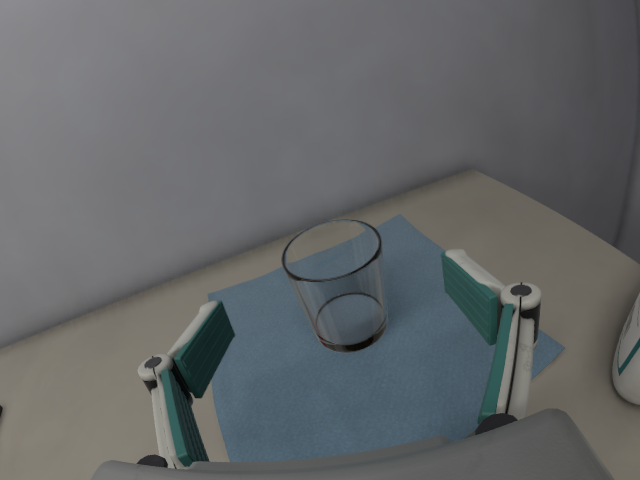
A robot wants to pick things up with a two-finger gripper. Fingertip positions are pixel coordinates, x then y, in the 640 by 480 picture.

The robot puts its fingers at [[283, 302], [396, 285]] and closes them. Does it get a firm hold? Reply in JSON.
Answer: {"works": true}

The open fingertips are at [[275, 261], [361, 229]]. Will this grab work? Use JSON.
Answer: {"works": false, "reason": "slips"}

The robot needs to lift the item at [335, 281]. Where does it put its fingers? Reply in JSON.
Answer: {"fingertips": [[286, 289], [390, 261]]}

